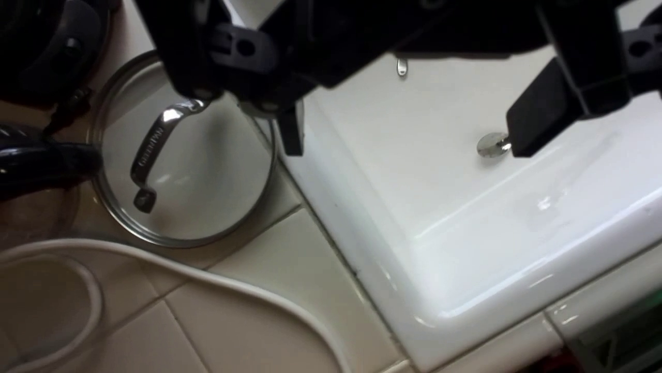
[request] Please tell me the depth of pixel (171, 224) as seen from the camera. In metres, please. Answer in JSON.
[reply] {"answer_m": 0.311}
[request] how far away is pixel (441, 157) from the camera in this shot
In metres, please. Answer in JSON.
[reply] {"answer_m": 0.341}
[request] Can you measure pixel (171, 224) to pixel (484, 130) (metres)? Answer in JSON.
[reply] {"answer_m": 0.281}
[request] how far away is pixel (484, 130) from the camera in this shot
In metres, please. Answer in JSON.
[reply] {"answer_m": 0.339}
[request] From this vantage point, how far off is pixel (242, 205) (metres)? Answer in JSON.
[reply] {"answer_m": 0.312}
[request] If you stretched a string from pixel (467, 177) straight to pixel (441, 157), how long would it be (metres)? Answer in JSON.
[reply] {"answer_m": 0.030}
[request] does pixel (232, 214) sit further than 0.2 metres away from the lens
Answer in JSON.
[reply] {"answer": true}
